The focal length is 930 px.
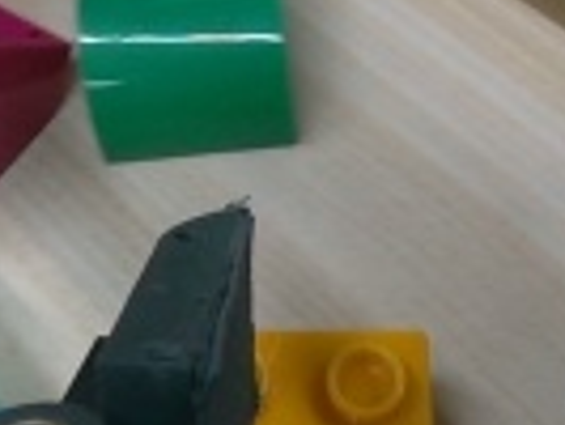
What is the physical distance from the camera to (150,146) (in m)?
0.15

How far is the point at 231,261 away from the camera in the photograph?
90 millimetres

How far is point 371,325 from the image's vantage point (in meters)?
0.13

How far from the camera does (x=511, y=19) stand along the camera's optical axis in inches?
6.22

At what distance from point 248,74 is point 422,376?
0.06 metres

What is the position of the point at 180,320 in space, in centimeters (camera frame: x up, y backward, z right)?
(-0.9, -7.8, -0.8)

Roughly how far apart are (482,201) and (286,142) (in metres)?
0.03

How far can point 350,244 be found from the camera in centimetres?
14.1

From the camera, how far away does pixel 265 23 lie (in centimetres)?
13.8

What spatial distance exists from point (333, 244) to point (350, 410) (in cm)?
4.5

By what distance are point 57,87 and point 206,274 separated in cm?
7.8

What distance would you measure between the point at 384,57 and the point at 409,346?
6.5 centimetres

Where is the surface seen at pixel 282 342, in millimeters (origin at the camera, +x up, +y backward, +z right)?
(-14, -103, 0)

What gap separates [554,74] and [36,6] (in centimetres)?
9.2

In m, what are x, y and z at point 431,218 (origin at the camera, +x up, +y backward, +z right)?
(-0.001, -0.142, 0.023)

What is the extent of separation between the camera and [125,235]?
14.5cm

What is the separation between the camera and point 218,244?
0.09 m

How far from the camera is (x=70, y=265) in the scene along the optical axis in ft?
0.47
